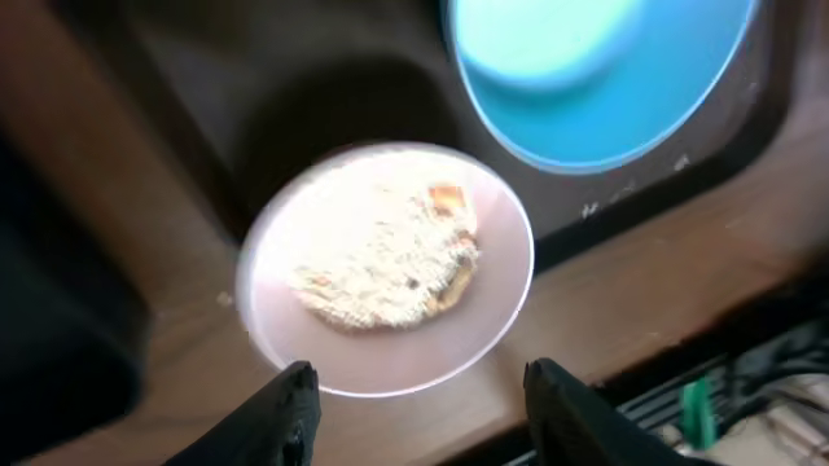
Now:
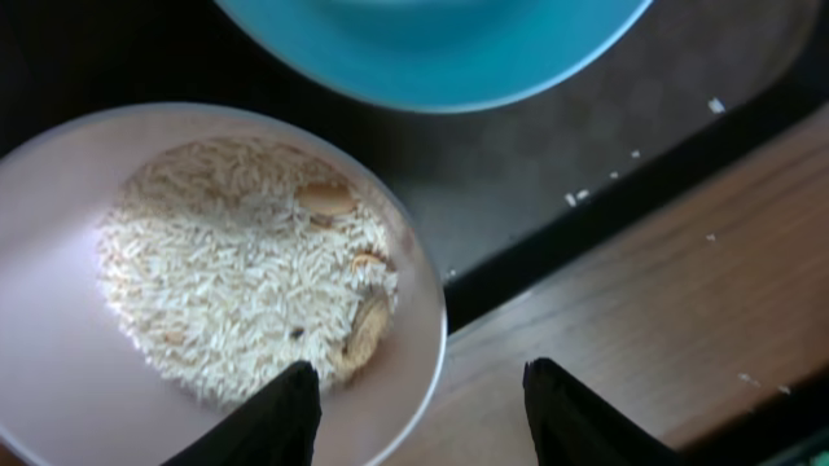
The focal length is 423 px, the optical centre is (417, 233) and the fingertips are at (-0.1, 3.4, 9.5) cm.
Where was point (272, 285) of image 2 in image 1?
[404, 251]
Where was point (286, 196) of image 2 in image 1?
[425, 193]
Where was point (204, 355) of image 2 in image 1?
[340, 294]
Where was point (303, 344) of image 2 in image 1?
[416, 292]
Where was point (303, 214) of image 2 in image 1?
[434, 207]
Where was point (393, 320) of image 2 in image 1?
[473, 280]
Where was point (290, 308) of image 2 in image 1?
[413, 268]
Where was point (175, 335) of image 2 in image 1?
[321, 280]
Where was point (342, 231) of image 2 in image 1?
[455, 220]
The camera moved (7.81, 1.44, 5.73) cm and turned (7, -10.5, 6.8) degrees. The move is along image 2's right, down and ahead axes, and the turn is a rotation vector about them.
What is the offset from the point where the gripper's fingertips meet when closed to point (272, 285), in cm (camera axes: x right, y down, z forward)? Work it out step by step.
Match in image 1: (404, 251)
Lens distortion: small
With the camera's turn undone = (404, 251) rotated by (-7, 10.5, -6.8) degrees = (488, 301)
Parallax in x = 488 − 272 = 216 px
Pixels from centre = 488 − 417 = 71 px
Depth = (focal length × move right − pixels from centre × move ahead) ÷ parallax = (423 × 7.81 − 71 × 5.73) ÷ 216 = (3303.63 − 406.83) ÷ 216 = 2896.8 ÷ 216 = 13.4 cm
Right of the camera = (x − centre x) × depth ÷ focal length = (272 − 417) × 13.4 ÷ 423 = -4.6 cm
Down from the camera = (y − centre y) × depth ÷ focal length = (285 − 233) × 13.4 ÷ 423 = 1.6 cm
Offset = (right, down, depth) − fingertips = (-4.6, 1.6, 13.4) − (-0.1, 3.4, 9.5) = (-4.5, -1.8, 3.9) cm
Between the fingers? no
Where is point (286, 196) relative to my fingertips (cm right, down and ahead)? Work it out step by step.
Match in image 1: (425, 193)
Lens distortion: small
With the camera's turn undone = (425, 193) rotated by (-7, 10.5, -6.8) degrees = (502, 239)
Parallax in x = 502 − 286 = 216 px
Pixels from centre = 502 − 417 = 85 px
Depth = (focal length × move right − pixels from centre × move ahead) ÷ parallax = (423 × 7.81 − 85 × 5.73) ÷ 216 = (3303.63 − 487.05) ÷ 216 = 2816.58 ÷ 216 = 13.0 cm
Right of the camera = (x − centre x) × depth ÷ focal length = (286 − 417) × 13.0 ÷ 423 = -4.0 cm
Down from the camera = (y − centre y) × depth ÷ focal length = (196 − 233) × 13.0 ÷ 423 = -1.1 cm
Offset = (right, down, depth) − fingertips = (-4.0, -1.1, 13.0) − (-0.1, 3.4, 9.5) = (-3.9, -4.5, 3.5) cm
Between the fingers? no
